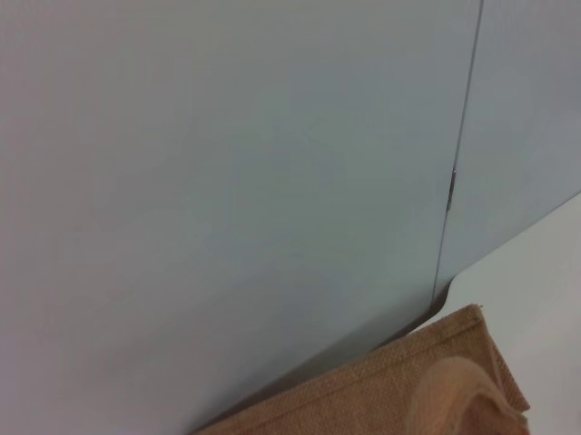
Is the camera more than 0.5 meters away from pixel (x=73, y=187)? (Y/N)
N.
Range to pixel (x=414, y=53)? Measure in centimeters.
Around 36.8 centimeters.
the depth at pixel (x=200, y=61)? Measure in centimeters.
Around 27.8 centimeters.
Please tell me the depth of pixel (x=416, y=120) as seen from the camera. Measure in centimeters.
Around 40.8 centimeters.
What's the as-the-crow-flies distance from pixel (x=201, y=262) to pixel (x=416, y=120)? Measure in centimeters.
Around 18.8 centimeters.
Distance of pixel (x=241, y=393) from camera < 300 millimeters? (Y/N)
N.
